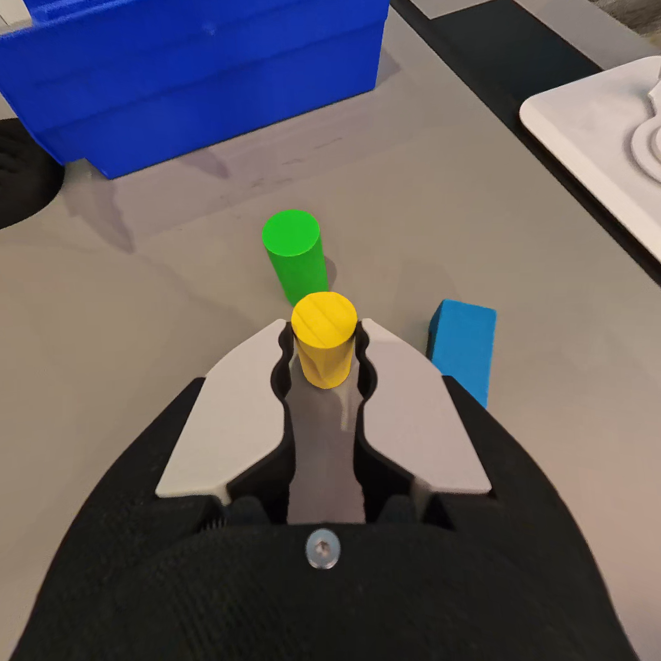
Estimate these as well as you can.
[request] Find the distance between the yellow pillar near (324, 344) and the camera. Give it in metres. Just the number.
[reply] 0.130
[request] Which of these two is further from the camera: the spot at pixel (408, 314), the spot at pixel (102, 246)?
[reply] spot at pixel (102, 246)
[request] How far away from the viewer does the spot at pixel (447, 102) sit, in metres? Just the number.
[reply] 0.285
